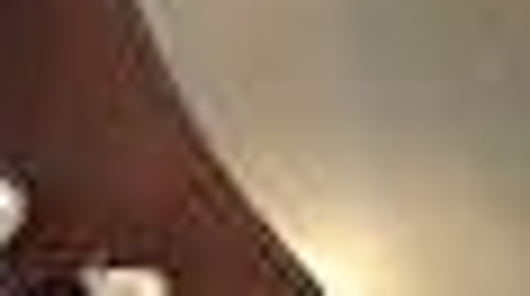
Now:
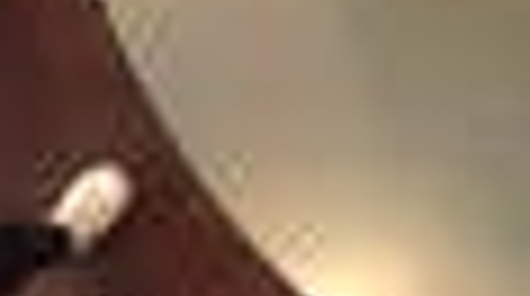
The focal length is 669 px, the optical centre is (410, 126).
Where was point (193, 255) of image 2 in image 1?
[187, 213]
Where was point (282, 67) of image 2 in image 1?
[283, 27]
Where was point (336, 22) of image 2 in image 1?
out of view
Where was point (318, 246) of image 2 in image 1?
[313, 201]
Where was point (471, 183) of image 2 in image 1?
[449, 152]
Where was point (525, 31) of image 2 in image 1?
[512, 12]
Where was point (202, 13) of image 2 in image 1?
out of view
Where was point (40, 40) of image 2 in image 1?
out of view
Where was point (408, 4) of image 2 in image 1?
out of view
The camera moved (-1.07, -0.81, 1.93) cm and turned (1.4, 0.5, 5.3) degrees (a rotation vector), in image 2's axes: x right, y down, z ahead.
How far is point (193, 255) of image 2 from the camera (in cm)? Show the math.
In image 1: (187, 213)
Lens distortion: too large to triangulate
Estimated depth ≈ 122.9 cm
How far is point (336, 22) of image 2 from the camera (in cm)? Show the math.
In image 1: out of view, so can't triangulate
Estimated depth ≈ 32.4 cm
